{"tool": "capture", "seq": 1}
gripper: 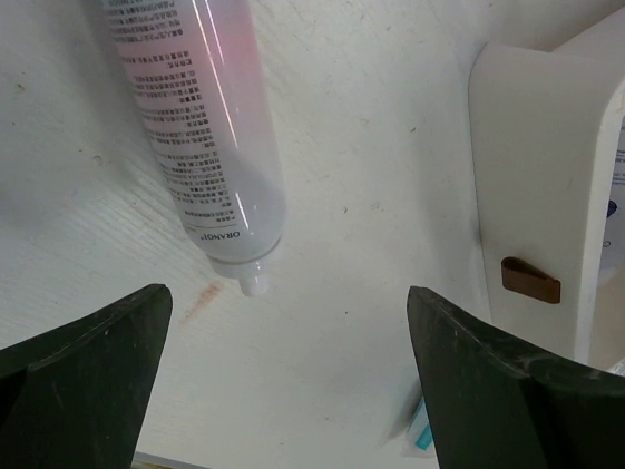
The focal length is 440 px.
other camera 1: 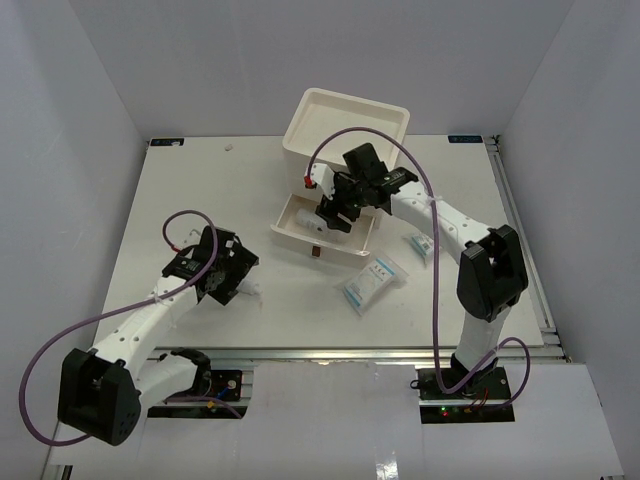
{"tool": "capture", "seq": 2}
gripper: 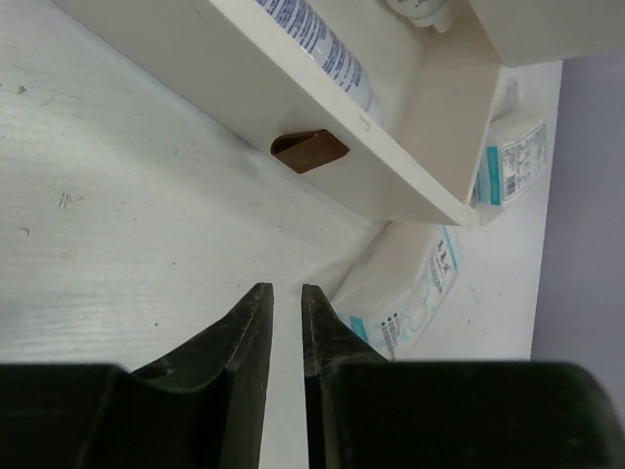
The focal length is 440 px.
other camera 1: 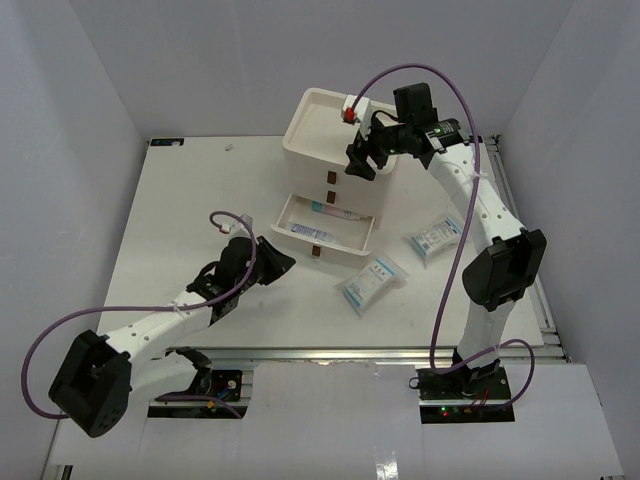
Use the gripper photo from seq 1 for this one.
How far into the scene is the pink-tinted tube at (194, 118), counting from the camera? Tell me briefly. Its depth is about 0.139 m.
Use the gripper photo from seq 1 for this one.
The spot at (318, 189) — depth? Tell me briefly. The camera is 0.226 m from the spot at (318, 189).
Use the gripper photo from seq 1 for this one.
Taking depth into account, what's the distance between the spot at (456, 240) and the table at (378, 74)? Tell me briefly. Roughly 0.134 m in a straight line.
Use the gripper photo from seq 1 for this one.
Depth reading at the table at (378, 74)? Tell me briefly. I'd estimate 0.210 m.
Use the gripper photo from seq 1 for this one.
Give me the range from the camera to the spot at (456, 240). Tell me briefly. It's roughly 0.296 m from the lens.
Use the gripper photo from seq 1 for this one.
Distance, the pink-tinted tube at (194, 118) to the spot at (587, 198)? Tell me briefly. ~0.179 m
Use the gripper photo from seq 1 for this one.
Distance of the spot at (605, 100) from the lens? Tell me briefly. 0.177 m, roughly.
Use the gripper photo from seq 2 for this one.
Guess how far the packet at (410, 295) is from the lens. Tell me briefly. Somewhere near 0.300 m.
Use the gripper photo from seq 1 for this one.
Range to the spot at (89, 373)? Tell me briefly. About 0.095 m.
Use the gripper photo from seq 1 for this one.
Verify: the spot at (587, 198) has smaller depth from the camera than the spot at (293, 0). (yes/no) No
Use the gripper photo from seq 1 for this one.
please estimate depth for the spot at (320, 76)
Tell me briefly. 0.197 m, roughly.
